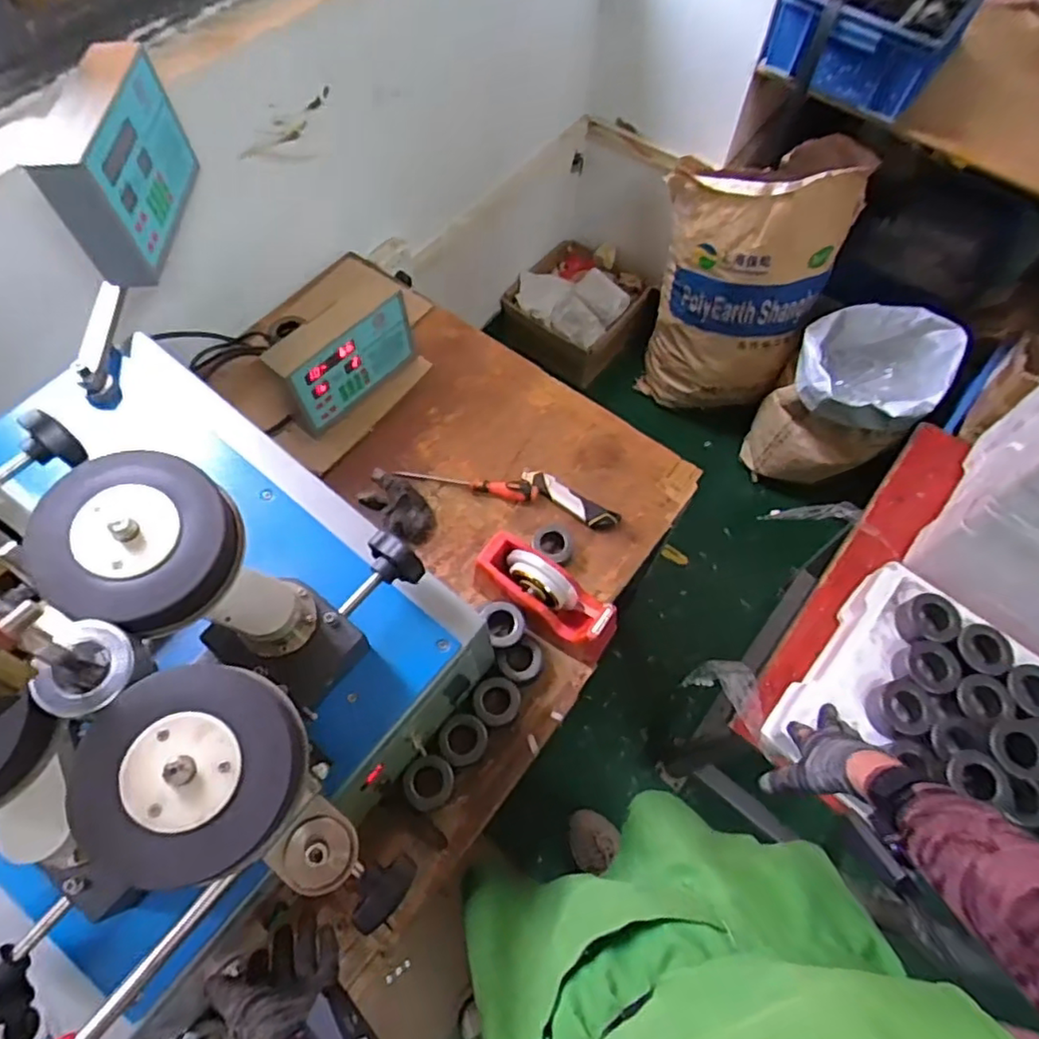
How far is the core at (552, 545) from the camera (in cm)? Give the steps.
Opposite edges: (535, 533), (571, 557)
Actual size ≈ 6.2 cm
Size in pixels = √((571 - 535)² + (557 - 533)²) = 43 px
Focal length ≈ 630 px
Depth = focal length × actual size / size in pixels = 630 × 6.2 / 43 = 90.8 cm
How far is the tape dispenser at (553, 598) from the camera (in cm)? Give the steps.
Opposite edges: (480, 550), (609, 643)
Actual size ≈ 21.2 cm
Size in pixels = √((609 - 480)² + (643 - 550)²) = 159 px
Depth = focal length × actual size / size in pixels = 630 × 21.2 / 159 = 84.0 cm
